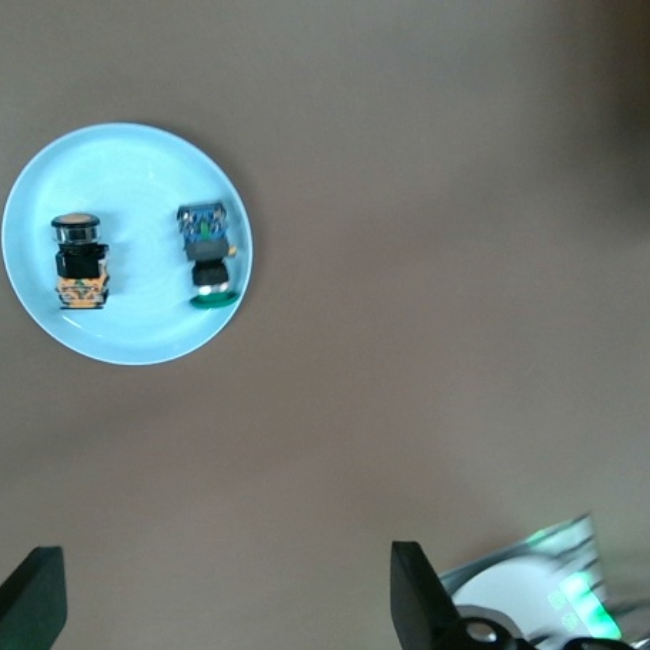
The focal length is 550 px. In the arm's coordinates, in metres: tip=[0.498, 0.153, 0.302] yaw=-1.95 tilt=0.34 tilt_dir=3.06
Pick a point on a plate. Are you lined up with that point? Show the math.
Plate: at (127, 171)
Where the gripper would land: (212, 281)
Error right in the image ≈ -0.057 m
Error up in the image ≈ 0.079 m
Image right, in the arm's axes = (cos(yaw), sin(yaw)) = (cos(-1.95), sin(-1.95)) = (-0.370, -0.929)
Image up, in the arm's axes = (-sin(yaw), cos(yaw)) = (0.929, -0.370)
Move = error right * image right + error up * image up = -0.057 * (-0.370, -0.929) + 0.079 * (0.929, -0.370) = (0.094, 0.024) m
Target = tip + move = (0.498, 0.153) + (0.094, 0.024) = (0.592, 0.177) m
Length of the move = sqrt(0.094^2 + 0.024^2) = 0.097 m
Lined up (within 0.02 m)? 0.097 >= 0.02, so no
